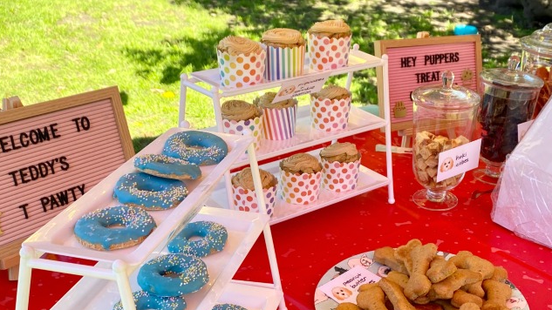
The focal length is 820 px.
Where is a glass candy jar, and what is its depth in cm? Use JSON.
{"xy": [439, 138], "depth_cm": 123.5}
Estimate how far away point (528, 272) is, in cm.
110.0
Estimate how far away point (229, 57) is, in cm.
107.3
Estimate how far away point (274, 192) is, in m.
1.190
